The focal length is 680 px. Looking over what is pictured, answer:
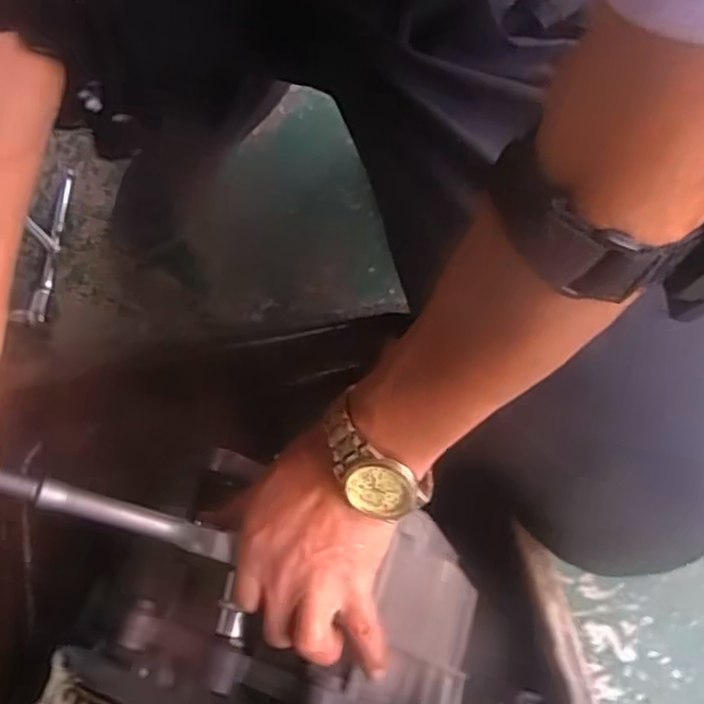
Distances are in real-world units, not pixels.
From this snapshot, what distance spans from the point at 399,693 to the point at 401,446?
0.495 feet

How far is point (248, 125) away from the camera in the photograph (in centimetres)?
67.9

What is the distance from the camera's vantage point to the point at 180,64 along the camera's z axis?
0.633 m

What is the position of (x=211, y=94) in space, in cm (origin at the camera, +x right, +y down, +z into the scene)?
(-13.2, -23.5, 64.0)

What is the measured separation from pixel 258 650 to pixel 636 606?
1.166 ft

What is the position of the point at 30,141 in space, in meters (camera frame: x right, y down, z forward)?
(-0.157, -0.102, 0.326)

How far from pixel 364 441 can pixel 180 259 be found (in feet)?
1.381

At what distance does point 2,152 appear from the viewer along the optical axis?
316 millimetres

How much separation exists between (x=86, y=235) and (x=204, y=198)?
14.6cm

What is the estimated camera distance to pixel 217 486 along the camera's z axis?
0.449 meters

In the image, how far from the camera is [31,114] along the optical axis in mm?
321

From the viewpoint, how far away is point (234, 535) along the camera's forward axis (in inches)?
15.28

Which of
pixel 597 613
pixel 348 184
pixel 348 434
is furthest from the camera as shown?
pixel 348 184

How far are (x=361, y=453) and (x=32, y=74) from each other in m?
0.240

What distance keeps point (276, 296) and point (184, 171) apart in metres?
0.148

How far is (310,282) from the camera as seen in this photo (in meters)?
0.704

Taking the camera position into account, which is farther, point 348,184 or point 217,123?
point 348,184

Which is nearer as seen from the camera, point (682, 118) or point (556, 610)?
point (682, 118)

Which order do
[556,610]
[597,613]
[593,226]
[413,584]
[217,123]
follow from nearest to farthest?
1. [593,226]
2. [413,584]
3. [556,610]
4. [597,613]
5. [217,123]

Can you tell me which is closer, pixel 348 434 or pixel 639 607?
pixel 348 434

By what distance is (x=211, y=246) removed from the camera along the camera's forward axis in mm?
676

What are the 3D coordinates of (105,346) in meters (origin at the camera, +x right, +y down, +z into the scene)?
(-0.255, -0.005, 0.682)

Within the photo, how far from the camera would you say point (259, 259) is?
69.3 centimetres
